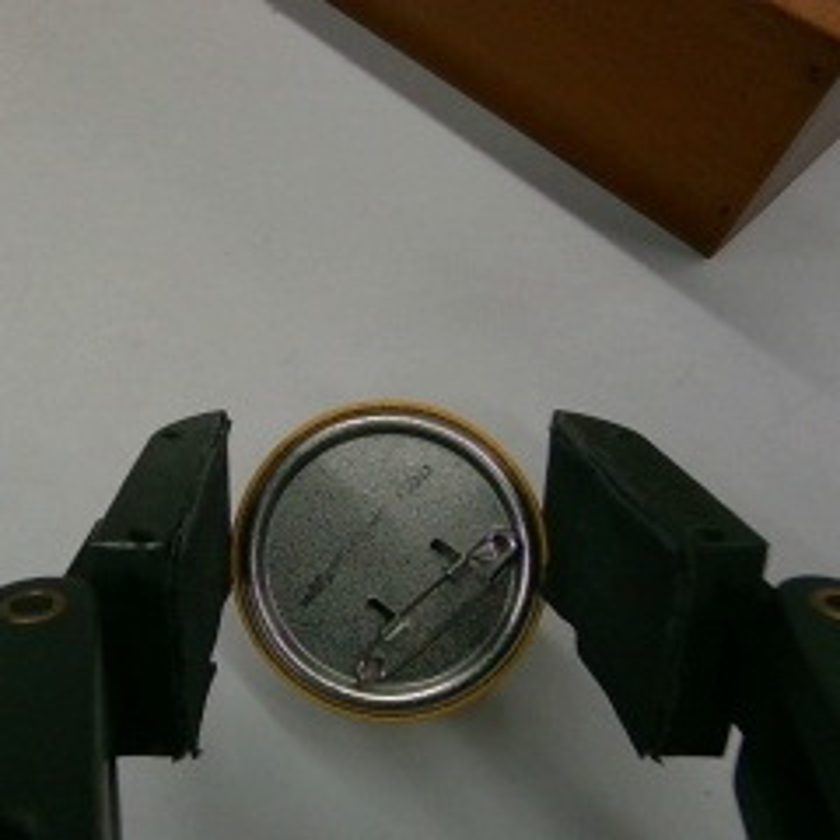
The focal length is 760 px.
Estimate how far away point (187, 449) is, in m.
0.089
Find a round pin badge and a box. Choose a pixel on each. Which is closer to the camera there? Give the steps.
Round pin badge: pixel (386, 558), depth ≈ 9.1 cm
Box: pixel (663, 106), depth ≈ 13.9 cm
Compare the depths: 9.1 < 13.9
Answer: round pin badge
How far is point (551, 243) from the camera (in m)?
0.159
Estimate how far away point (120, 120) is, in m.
0.181
